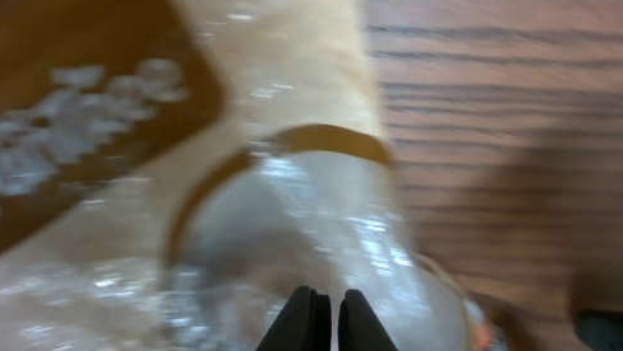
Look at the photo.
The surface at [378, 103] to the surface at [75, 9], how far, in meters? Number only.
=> 0.087
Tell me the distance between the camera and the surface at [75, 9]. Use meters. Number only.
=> 0.108
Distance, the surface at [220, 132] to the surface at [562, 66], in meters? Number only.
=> 0.113
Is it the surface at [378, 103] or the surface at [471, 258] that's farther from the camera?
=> surface at [471, 258]
